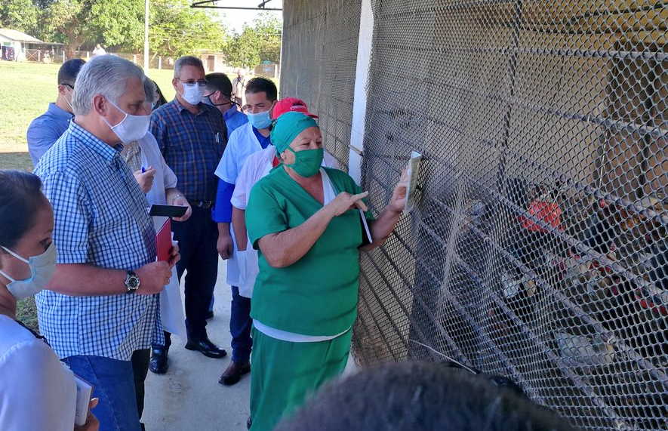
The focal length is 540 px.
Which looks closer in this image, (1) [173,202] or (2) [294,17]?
(1) [173,202]

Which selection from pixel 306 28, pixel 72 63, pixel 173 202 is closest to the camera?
pixel 173 202

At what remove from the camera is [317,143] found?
2469 mm

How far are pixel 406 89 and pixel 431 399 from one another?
8.15 ft

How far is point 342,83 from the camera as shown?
173 inches

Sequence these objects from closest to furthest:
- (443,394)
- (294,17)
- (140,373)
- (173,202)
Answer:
1. (443,394)
2. (140,373)
3. (173,202)
4. (294,17)

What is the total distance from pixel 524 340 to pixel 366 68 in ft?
7.60

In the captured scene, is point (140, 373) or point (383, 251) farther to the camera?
point (383, 251)

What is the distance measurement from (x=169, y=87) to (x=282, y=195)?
88.0 ft

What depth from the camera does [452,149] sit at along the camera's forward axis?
2281 millimetres

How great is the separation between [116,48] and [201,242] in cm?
5289

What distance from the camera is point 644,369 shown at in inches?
49.9

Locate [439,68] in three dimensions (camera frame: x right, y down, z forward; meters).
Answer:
(0.47, -0.66, 2.43)

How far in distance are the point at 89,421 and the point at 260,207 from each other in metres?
1.08

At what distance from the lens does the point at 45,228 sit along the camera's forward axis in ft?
5.03

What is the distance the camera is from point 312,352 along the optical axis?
251 cm

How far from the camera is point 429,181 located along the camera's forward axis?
249 centimetres

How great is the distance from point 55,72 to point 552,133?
4063 cm

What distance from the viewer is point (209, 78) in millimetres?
4871

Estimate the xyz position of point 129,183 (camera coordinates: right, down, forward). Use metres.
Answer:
(-0.83, -0.13, 2.20)

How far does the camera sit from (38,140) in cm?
338

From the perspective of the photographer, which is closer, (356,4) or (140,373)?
(140,373)

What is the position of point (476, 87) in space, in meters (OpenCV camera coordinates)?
(0.56, -0.50, 2.12)
